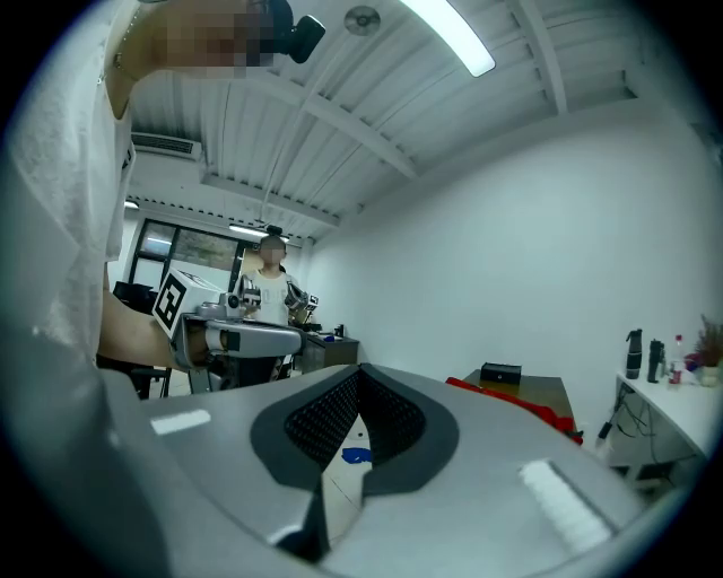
I need the actual distance from the spot at pixel 286,233 to the spot at pixel 458,164, not the on-screen one.
(A) 6.88 m
(B) 3.85 m
(C) 12.31 m

(B)

What's the depth of the black box at pixel 499,371 in this frame?
(A) 0.76 m
(B) 0.17 m
(C) 1.59 m
(D) 0.36 m

(A)

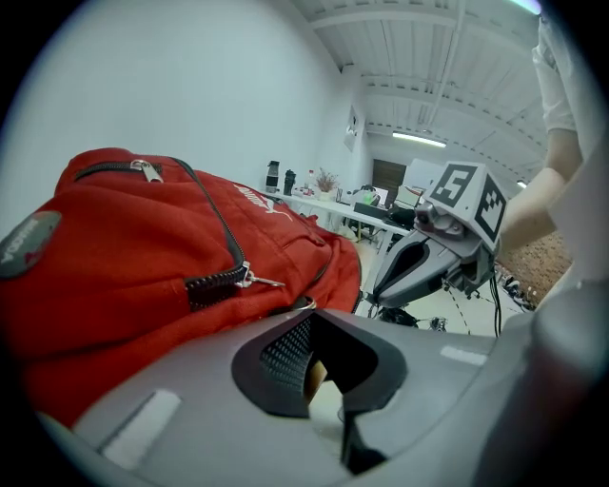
I need the actual distance from the spot at pixel 427,223 to the spot at pixel 392,257, not the on-screen one.
(A) 0.04 m
(B) 0.07 m

(B)

What's the depth of the spot at pixel 358,138 in this frame?
(A) 4.19 m
(B) 2.05 m
(C) 1.44 m
(D) 2.93 m

(B)

